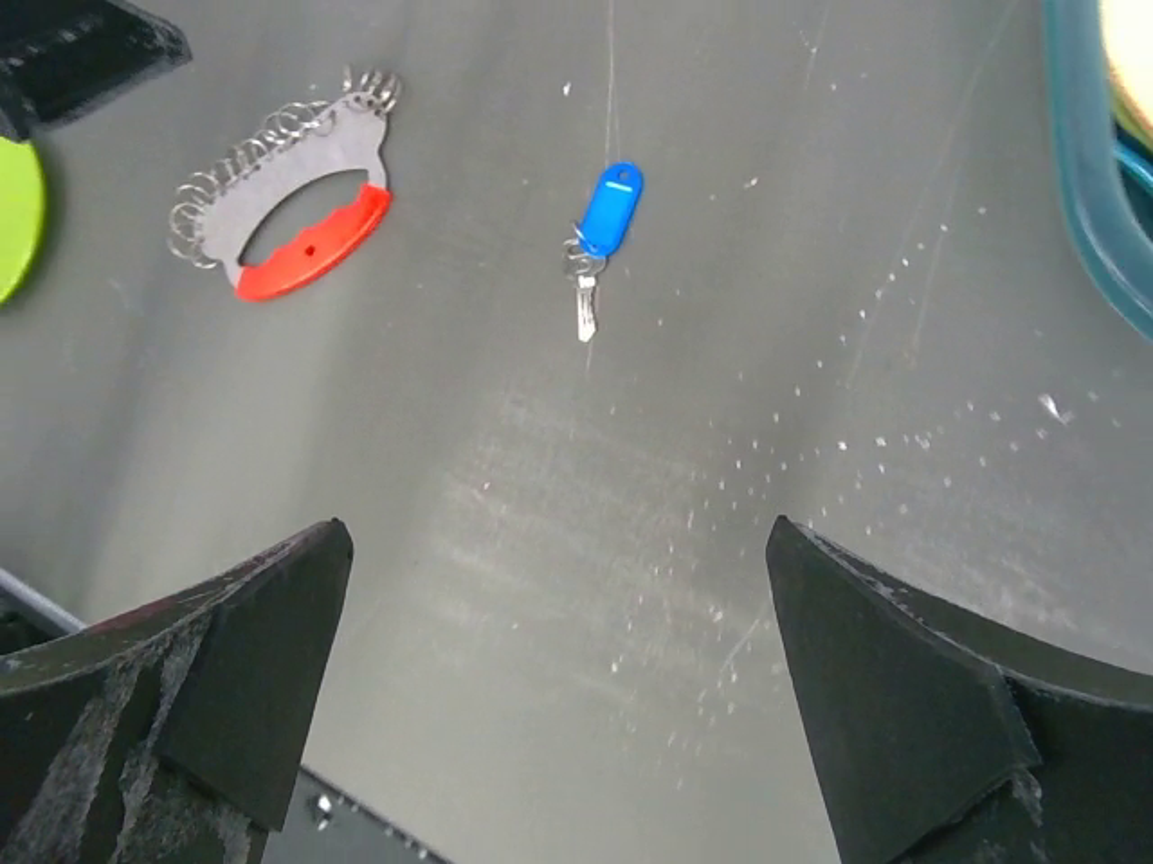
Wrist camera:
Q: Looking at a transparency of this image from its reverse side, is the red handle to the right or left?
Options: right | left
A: right
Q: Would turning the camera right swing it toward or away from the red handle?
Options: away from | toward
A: away from
